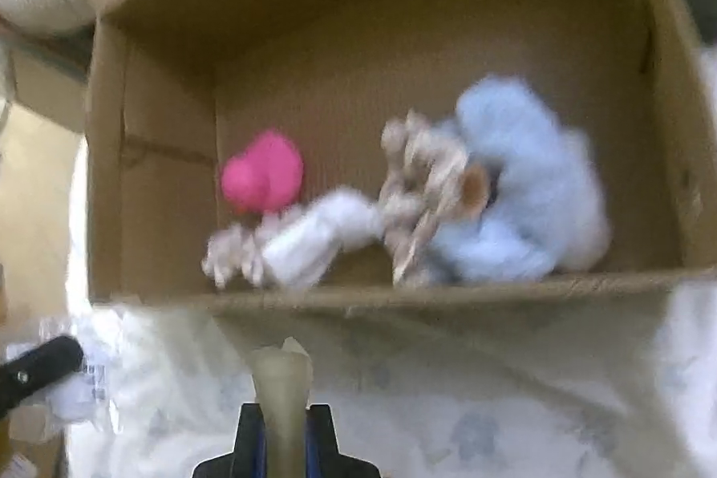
> Give an estimate of the distance between the pink toy near x=264, y=173 and the pale strip near x=284, y=414. A rough figure will do.
Roughly 175 mm.
> Which of these two is further from the camera: the pink toy, the cardboard box?
The pink toy.
> Can I get the width of the pink toy? A rough figure will do.
Roughly 50 mm.
> distance from camera to the pale strip? A rough figure will do.
Roughly 127 mm.
